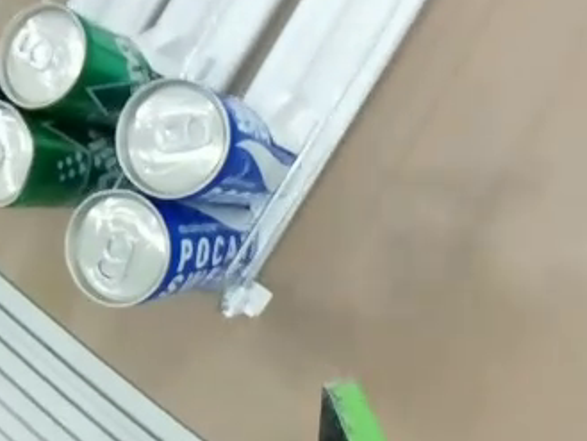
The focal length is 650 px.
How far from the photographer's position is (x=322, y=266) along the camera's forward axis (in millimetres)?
394

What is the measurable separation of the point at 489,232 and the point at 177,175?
0.651 feet

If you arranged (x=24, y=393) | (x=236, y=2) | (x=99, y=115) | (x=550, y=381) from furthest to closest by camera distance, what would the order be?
(x=24, y=393) > (x=236, y=2) > (x=550, y=381) > (x=99, y=115)

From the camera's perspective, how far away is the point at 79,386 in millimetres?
598

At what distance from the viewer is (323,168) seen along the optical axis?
0.39m

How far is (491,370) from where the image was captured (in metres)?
0.37

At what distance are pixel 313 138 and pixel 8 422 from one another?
0.47 metres

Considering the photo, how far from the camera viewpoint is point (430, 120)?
0.38m

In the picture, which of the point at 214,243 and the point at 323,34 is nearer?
the point at 214,243

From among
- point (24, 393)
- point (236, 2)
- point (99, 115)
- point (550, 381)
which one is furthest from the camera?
point (24, 393)

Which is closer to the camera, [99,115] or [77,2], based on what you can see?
[99,115]

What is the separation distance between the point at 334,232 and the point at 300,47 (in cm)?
11.5

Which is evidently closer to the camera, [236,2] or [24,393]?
[236,2]

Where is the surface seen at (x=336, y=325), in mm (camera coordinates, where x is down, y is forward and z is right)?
(64, 392, 27)

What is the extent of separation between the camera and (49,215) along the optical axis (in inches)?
17.25

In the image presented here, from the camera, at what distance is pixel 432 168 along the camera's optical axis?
379 millimetres

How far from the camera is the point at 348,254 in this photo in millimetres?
391

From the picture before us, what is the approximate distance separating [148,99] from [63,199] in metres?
0.09

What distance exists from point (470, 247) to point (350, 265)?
0.07 metres

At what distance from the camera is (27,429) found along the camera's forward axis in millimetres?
613

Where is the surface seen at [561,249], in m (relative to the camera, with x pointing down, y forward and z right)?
(0.016, 0.362, 0.159)

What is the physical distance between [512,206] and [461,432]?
13.9cm

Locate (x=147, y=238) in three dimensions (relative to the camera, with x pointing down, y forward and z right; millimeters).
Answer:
(7, 268, -61)
